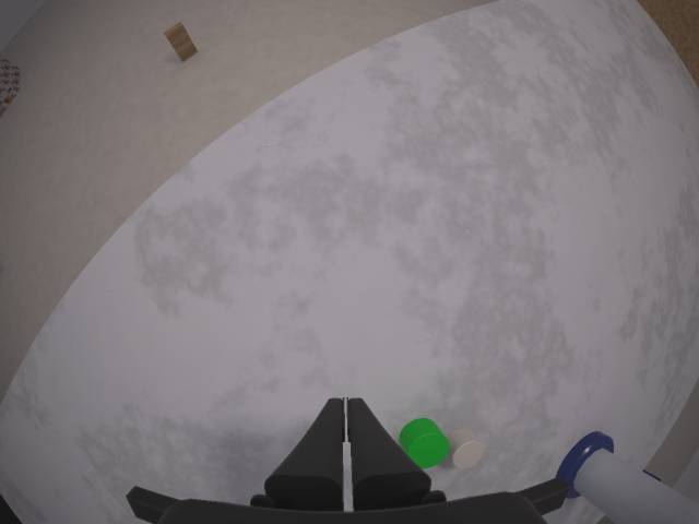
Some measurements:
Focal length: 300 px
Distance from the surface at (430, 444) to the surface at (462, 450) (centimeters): 3.2
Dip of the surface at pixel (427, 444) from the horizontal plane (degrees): 0
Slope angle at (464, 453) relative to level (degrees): 1
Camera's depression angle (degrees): 86
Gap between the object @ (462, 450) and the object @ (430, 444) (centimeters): 0.8
